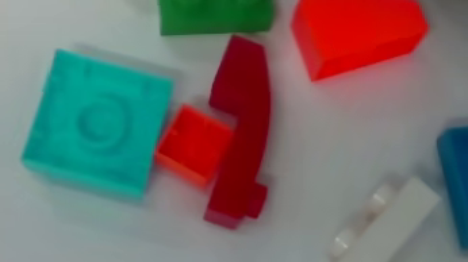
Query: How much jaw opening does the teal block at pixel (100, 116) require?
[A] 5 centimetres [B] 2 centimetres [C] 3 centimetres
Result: C
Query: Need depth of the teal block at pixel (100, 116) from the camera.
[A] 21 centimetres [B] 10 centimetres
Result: A
